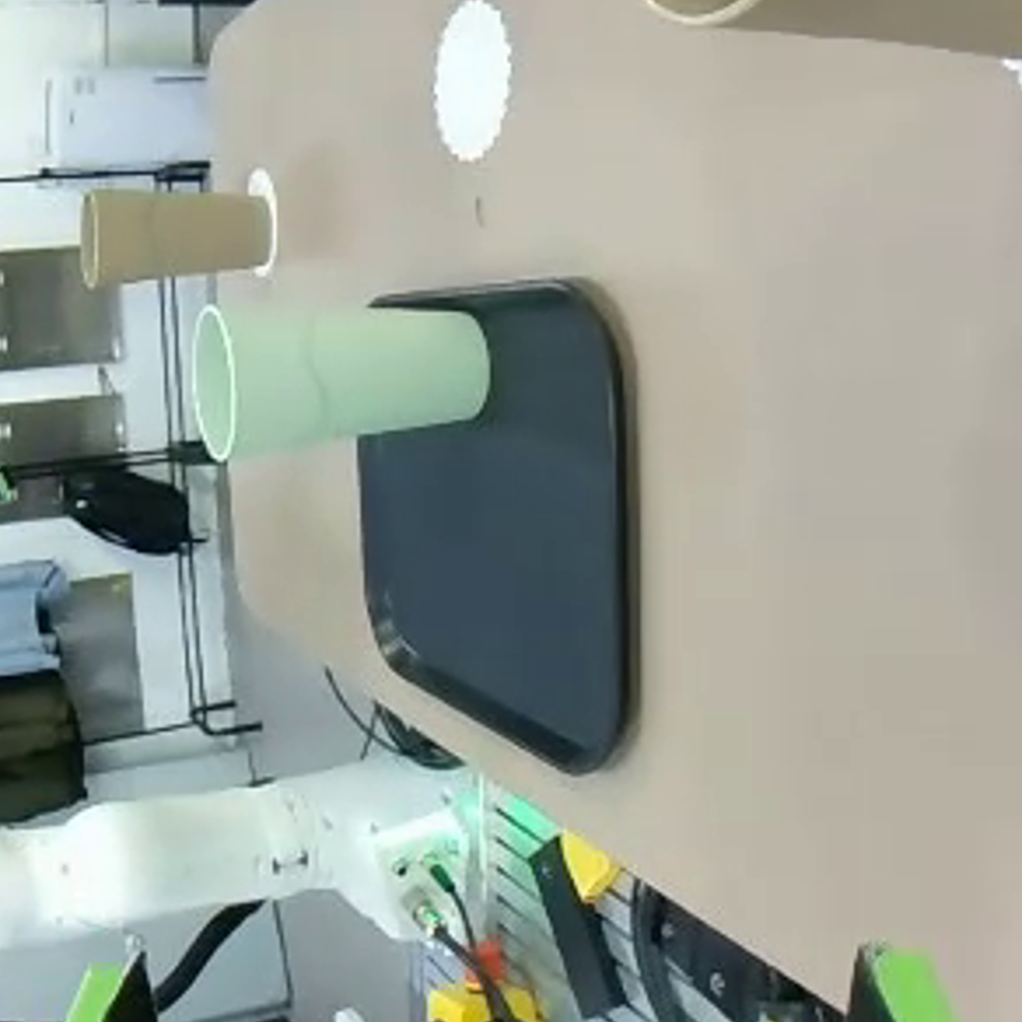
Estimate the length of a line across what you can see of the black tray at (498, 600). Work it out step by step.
Actual span: about 26.2 cm
Opposite edges: (491, 289), (500, 733)
Span in the image = sqrt((500 - 491)^2 + (733 - 289)^2) = 444 px
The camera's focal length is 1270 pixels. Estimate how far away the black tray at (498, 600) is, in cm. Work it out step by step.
Distance from the camera = focal length * actual span / span in the image = 1270 * 26.2 / 444 = 74.9 cm
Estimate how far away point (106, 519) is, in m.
4.21
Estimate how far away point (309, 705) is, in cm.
389.9
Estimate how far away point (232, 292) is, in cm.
119.6
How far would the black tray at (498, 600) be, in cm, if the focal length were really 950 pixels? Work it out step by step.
Distance from the camera = focal length * actual span / span in the image = 950 * 26.2 / 444 = 56.1 cm
